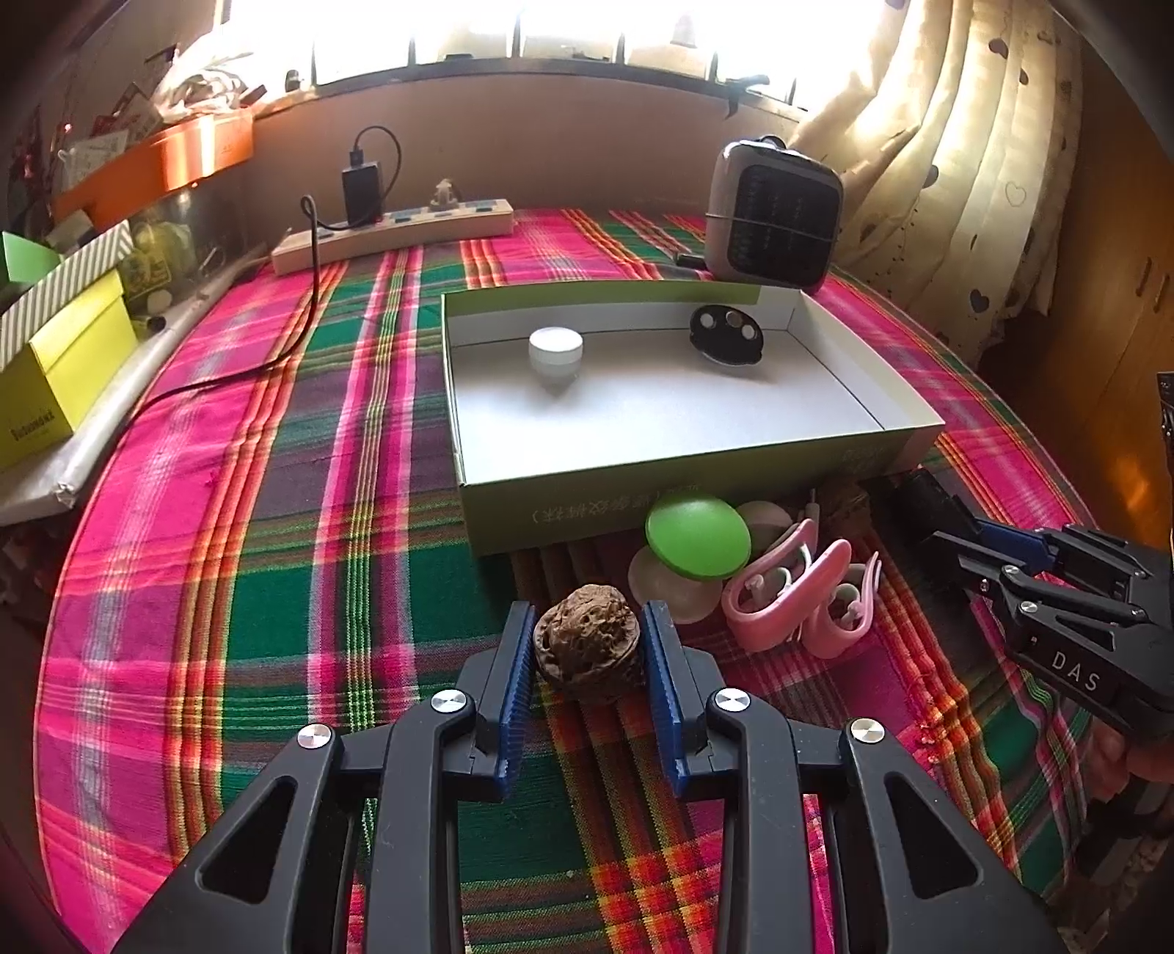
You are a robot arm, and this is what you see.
Input: In a nearest-first ordering of the power strip and the walnut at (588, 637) by distance from the camera, would placing the walnut second be wrong or correct?
Output: Wrong
Input: Making a collage where they overlap and the real depth order is kept, which of the walnut or the power strip goes behind?
Output: The power strip
